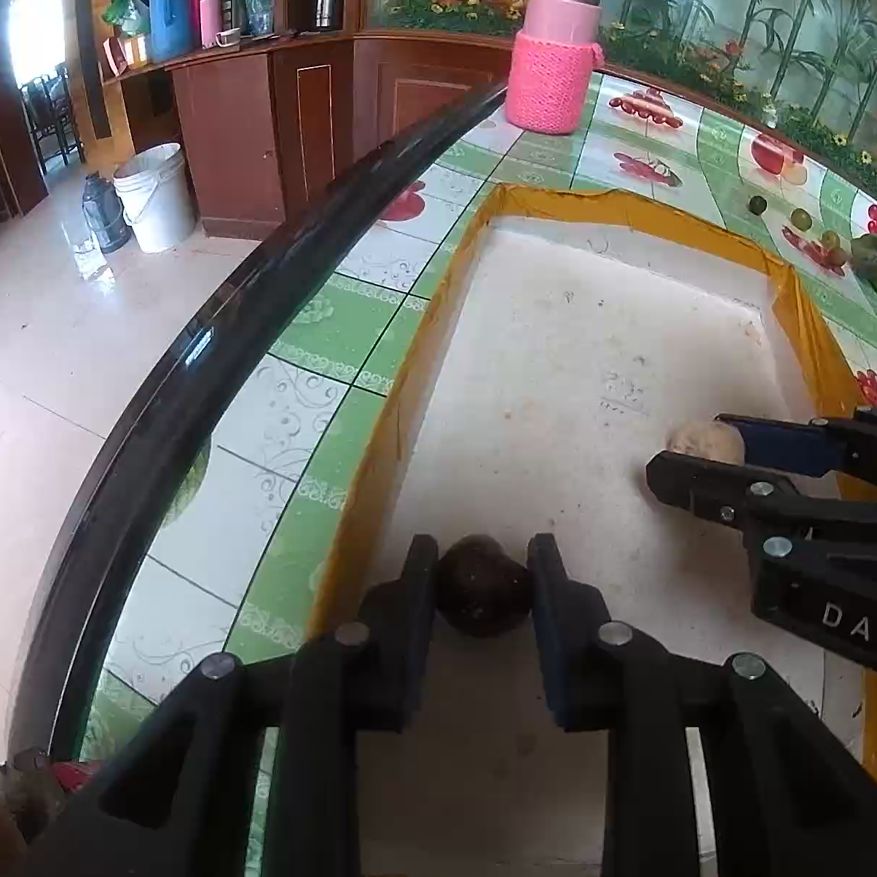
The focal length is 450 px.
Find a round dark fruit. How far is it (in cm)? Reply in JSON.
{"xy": [481, 589], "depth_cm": 10.6}
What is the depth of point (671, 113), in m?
0.424
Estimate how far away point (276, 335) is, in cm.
17.7
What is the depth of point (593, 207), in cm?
21.8
